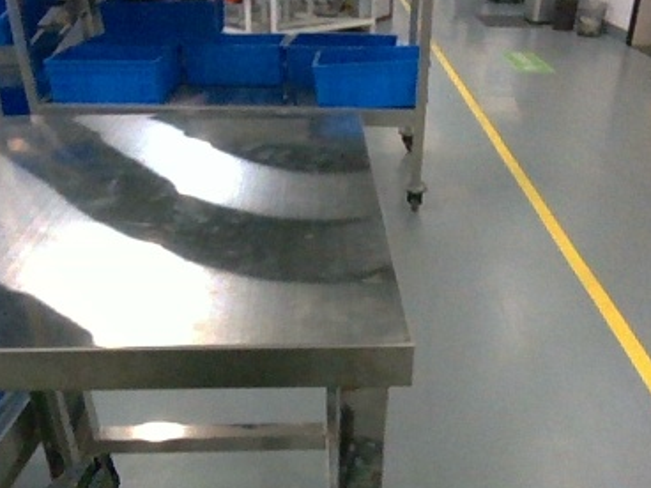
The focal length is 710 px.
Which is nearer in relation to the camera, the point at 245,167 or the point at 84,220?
the point at 84,220

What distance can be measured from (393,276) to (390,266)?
20 mm

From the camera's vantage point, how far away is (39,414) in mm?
1279

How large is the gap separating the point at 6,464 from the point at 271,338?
0.89m

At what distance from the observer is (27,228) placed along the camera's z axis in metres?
0.70

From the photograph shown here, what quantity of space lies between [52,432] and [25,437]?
0.151 ft

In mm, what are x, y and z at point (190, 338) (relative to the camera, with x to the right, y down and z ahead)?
(-99, 70, 518)

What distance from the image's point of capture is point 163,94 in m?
2.76

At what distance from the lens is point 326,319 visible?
0.54 m

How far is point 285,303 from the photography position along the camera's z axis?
0.56 meters

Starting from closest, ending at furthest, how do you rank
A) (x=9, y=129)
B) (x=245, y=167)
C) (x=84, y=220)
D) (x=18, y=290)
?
(x=18, y=290), (x=84, y=220), (x=245, y=167), (x=9, y=129)

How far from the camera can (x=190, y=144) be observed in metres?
0.95

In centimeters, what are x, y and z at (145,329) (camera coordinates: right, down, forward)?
(-13.4, 6.5, 53.0)

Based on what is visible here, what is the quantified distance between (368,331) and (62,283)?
26.6 cm

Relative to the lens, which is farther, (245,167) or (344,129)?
(344,129)

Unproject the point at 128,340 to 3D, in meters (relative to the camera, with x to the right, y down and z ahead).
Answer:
(-0.144, 0.071, 0.516)

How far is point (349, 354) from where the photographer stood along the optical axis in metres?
0.51

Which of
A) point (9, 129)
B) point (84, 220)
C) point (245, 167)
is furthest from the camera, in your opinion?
point (9, 129)

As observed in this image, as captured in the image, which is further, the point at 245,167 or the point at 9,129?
the point at 9,129

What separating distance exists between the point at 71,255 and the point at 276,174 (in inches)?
11.01

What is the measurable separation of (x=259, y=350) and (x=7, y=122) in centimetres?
71.1

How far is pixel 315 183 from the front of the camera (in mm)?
817

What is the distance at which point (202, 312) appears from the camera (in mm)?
552
